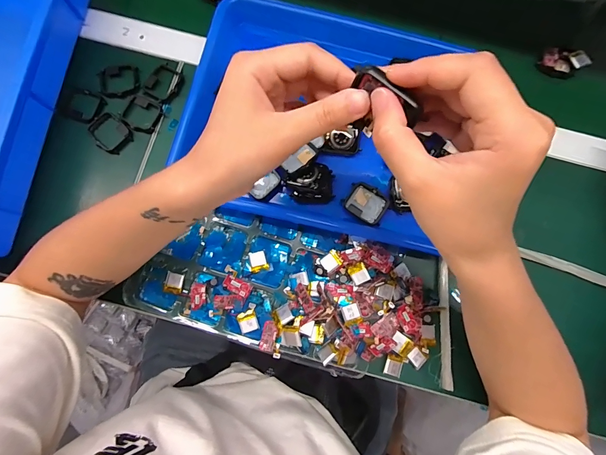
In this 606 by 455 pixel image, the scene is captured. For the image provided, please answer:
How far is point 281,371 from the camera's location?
462 millimetres

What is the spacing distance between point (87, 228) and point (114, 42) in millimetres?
280

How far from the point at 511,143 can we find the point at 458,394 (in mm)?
285

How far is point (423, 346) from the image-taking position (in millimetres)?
340

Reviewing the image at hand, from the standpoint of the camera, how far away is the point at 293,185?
348 mm

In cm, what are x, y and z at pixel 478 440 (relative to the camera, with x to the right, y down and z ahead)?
(14.7, 17.8, 27.5)

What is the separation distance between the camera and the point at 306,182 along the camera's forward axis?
13.56 inches

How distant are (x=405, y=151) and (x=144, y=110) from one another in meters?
0.337

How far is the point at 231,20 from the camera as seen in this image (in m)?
0.371

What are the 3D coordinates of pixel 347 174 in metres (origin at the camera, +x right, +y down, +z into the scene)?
(0.048, -0.057, 0.354)

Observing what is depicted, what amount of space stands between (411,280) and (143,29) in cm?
44.7

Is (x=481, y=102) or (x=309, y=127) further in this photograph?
(x=309, y=127)

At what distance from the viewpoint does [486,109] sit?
14.6 cm

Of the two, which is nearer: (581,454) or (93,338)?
(581,454)

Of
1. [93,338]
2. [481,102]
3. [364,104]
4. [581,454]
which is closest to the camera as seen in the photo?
[481,102]

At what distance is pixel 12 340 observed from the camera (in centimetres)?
24.0

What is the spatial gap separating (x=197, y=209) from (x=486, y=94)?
0.599 ft

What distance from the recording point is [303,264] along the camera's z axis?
35.3 cm

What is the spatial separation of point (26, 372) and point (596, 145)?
1.909 ft

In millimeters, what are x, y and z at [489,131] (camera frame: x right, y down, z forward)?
(85, -43, 149)

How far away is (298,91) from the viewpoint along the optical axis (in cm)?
22.3

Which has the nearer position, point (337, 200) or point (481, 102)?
point (481, 102)

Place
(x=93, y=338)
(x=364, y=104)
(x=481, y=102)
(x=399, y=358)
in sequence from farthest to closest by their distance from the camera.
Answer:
(x=93, y=338)
(x=399, y=358)
(x=364, y=104)
(x=481, y=102)
